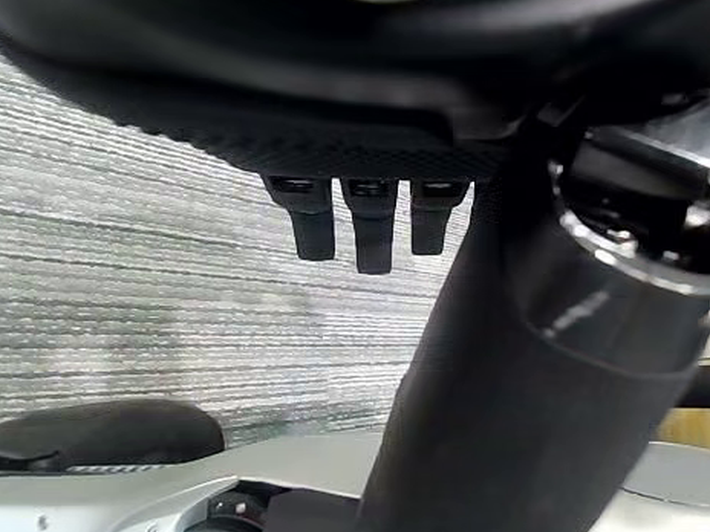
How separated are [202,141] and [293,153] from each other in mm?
12

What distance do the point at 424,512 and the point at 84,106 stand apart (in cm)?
7.4

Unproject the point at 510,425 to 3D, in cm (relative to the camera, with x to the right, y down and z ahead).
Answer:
(2.1, 2.1, 5.9)

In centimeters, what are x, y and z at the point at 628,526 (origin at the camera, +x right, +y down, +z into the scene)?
(8.4, 8.0, 13.1)

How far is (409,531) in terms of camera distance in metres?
0.076

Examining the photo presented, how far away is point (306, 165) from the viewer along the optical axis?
0.073 meters

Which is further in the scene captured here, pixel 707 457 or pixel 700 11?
pixel 707 457

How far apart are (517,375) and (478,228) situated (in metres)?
0.021

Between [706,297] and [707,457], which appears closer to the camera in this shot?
[706,297]

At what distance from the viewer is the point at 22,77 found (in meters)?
0.294

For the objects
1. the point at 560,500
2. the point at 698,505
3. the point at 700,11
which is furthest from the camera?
the point at 698,505

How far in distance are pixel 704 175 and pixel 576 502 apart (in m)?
0.047

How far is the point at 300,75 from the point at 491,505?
0.204ft

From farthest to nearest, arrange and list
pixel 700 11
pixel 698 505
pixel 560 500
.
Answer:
pixel 698 505, pixel 560 500, pixel 700 11

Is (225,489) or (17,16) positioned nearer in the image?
(17,16)

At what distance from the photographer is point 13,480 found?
194 mm

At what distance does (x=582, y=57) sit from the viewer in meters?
0.046

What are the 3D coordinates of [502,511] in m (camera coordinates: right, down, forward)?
(0.021, 0.036, 0.064)

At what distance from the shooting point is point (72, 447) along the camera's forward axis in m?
0.243

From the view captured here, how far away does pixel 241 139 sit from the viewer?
64 millimetres

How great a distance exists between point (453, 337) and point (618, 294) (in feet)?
0.079

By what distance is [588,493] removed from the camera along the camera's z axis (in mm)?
60

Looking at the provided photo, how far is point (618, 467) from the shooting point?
0.058m
